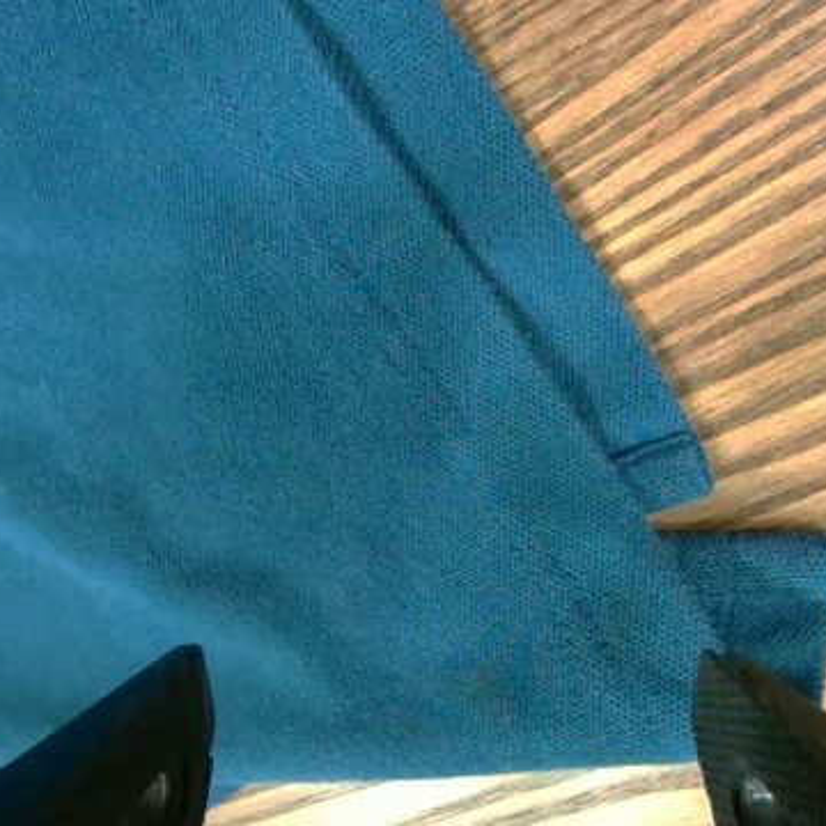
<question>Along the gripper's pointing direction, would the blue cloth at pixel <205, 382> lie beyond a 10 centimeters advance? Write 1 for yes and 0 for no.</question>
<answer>0</answer>
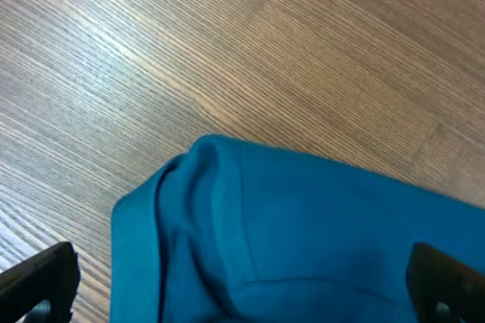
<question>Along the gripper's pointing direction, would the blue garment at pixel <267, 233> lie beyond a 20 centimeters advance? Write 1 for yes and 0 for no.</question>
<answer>0</answer>
